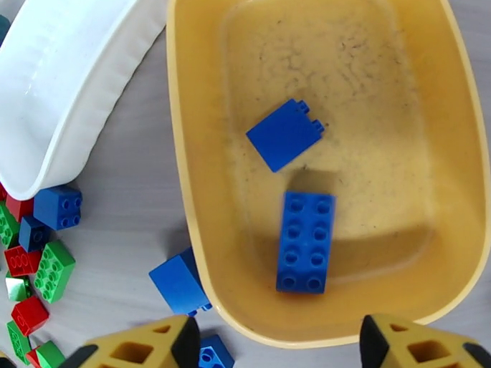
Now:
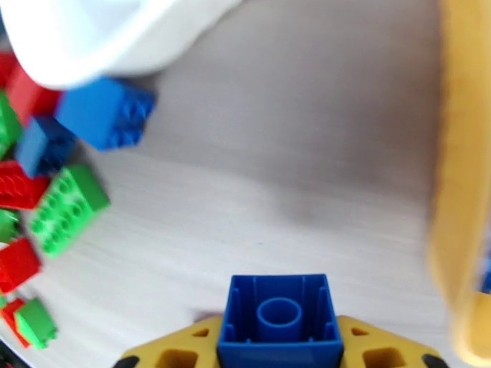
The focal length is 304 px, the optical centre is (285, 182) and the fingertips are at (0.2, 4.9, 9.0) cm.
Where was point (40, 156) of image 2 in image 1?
[30, 240]
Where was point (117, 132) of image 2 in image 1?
[63, 219]
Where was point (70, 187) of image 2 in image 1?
[50, 255]
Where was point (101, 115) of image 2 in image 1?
[51, 211]
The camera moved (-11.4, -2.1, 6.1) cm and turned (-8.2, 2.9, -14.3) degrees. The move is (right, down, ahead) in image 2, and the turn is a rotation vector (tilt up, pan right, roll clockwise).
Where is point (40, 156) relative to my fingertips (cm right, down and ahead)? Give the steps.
In image 1: (30, 240)
Lens distortion: too large to triangulate
Depth ≈ 12.4 cm
Right of the camera ≈ -13.7 cm
Down from the camera ≈ -1.4 cm
From the fingertips = (right, down, depth) - fingertips = (-13.7, -1.4, 12.4) - (0.2, 4.9, 9.0) = (-13.9, -6.3, 3.4) cm
Is that point where the fingertips would close? no
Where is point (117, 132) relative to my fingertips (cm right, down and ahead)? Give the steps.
In image 1: (63, 219)
Lens distortion: too large to triangulate
Depth ≈ 12.2 cm
Right of the camera ≈ -7.7 cm
Down from the camera ≈ -2.3 cm
From the fingertips = (right, down, depth) - fingertips = (-7.7, -2.3, 12.2) - (0.2, 4.9, 9.0) = (-7.9, -7.2, 3.2) cm
Is that point where the fingertips would close? no
